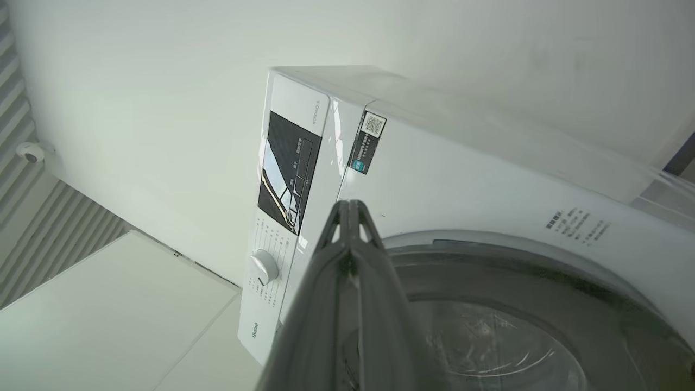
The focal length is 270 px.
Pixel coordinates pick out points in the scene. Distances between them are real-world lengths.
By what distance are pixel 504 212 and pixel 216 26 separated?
3.626ft

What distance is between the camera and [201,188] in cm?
130.6

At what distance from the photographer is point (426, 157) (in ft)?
0.910

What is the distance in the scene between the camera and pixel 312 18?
2.720ft

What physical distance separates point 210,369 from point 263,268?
1.093 metres

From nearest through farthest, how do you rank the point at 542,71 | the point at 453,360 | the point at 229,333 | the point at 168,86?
the point at 453,360, the point at 542,71, the point at 168,86, the point at 229,333

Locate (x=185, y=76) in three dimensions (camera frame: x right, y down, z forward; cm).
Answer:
(-65.1, -46.7, 107.8)

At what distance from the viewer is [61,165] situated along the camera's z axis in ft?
5.597

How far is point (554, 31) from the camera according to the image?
2.113 feet

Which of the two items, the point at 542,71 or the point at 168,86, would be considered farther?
the point at 168,86

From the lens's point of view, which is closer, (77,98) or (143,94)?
(143,94)

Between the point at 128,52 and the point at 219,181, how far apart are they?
0.671 meters

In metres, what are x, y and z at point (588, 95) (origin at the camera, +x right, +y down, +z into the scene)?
(0.629, -0.249, 0.667)

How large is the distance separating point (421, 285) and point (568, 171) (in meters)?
0.199

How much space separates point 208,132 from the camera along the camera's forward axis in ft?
3.773

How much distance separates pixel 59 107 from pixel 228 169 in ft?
3.984

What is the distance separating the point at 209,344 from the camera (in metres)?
1.252

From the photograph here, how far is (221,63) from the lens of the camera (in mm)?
998

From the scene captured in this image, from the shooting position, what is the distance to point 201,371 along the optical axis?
1.145 meters

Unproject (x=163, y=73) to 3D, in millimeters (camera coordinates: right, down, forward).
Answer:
(-767, -499, 1109)

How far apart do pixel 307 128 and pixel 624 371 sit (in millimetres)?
440

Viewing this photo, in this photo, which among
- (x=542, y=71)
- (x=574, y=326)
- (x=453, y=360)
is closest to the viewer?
(x=574, y=326)

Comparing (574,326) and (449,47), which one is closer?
(574,326)
